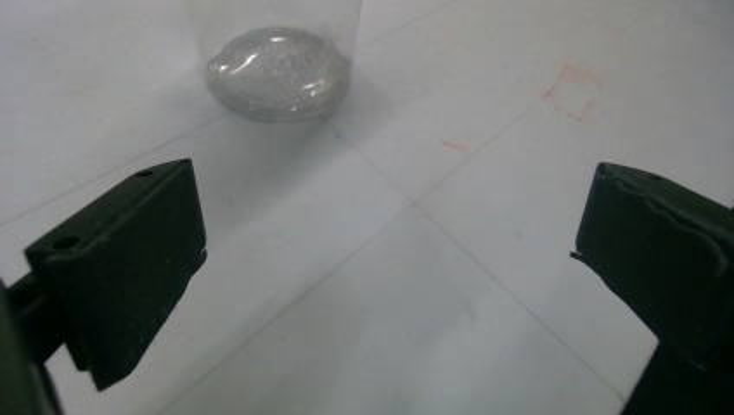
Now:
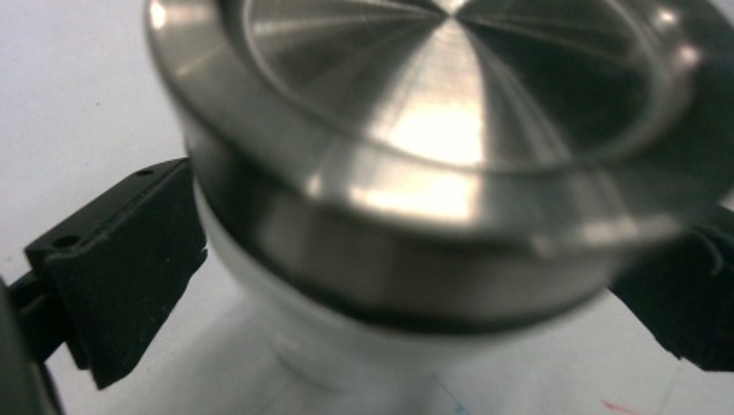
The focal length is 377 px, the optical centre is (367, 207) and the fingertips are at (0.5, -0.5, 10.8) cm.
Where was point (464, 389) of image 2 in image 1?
[343, 126]
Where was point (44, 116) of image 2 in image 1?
out of view
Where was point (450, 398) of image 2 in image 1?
[332, 130]
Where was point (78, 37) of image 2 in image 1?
out of view
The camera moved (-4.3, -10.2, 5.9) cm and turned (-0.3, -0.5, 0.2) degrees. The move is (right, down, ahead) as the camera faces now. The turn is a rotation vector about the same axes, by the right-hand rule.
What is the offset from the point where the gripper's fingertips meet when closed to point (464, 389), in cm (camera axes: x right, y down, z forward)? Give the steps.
In image 1: (343, 126)
Lens distortion: small
With the camera's turn undone = (343, 126) rotated by (0.3, 0.5, -0.2) degrees = (346, 124)
Parallax in y = 124 - 389 = -265 px
Pixels from centre = 124 - 207 = -83 px
Depth = (focal length * move down - pixels from centre * move ahead) / parallax = (377 * (-10.2) - (-83) * 5.9) / (-265) = (-3845.4 - (-489.7)) / (-265) = -3355.7 / (-265) = 12.7 cm
Right of the camera = (x - centre x) * depth / focal length = (464 - 367) * 12.7 / 377 = 3.3 cm
Down from the camera = (y - centre y) * depth / focal length = (389 - 207) * 12.7 / 377 = 6.1 cm
Offset = (right, down, depth) - fingertips = (3.3, 6.1, 12.7) - (0.5, -0.5, 10.8) = (2.8, 6.6, 1.9) cm
Between the fingers? no
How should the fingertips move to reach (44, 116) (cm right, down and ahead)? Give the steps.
In image 1: out of view, so can't triangulate
Depth by eye ≈ 15.5 cm
Right of the camera = (x - centre x) * depth / focal length = (44 - 367) * 15.5 / 377 = -13.3 cm
Down from the camera = (y - centre y) * depth / focal length = (116 - 207) * 15.5 / 377 = -3.7 cm
Offset = (right, down, depth) - fingertips = (-13.3, -3.7, 15.5) - (0.5, -0.5, 10.8) = (-13.8, -3.2, 4.7) cm
Between the fingers? no
